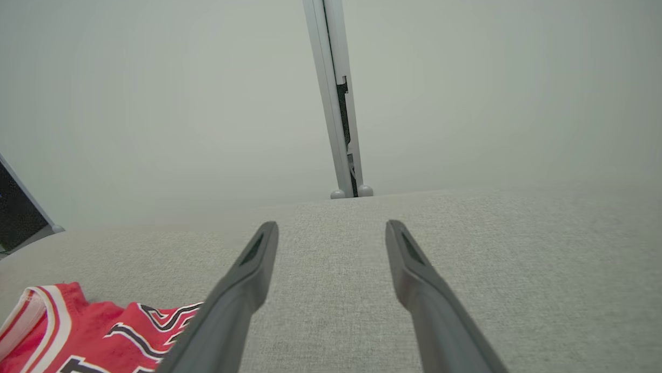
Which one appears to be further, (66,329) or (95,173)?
(95,173)

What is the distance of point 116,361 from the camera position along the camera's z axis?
0.507ft

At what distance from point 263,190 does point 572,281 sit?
0.645m

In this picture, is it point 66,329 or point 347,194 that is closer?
point 66,329

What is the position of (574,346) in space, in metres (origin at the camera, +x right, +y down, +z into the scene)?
(0.158, 0.103, 0.160)

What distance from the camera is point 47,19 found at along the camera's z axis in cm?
57.2

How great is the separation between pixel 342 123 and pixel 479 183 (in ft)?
1.193

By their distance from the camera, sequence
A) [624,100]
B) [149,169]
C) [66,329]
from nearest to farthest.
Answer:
[66,329] → [624,100] → [149,169]

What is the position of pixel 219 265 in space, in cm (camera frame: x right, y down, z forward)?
(-12.3, 8.7, 28.9)

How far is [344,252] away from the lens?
277mm

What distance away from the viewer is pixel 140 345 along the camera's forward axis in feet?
0.563

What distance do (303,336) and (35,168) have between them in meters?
1.051

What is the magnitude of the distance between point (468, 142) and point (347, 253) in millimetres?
482

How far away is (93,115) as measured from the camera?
0.671 meters

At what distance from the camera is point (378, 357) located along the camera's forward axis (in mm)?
172

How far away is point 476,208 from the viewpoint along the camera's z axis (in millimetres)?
321

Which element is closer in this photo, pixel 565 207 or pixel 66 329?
pixel 66 329

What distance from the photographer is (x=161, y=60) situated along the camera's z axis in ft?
1.962

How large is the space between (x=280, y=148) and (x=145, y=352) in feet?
1.756

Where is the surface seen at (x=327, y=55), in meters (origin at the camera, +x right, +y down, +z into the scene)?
(-0.007, -0.270, 0.570)

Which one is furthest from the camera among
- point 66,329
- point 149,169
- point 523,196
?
point 149,169

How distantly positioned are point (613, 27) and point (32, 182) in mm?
1513

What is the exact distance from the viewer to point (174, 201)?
76.7 cm
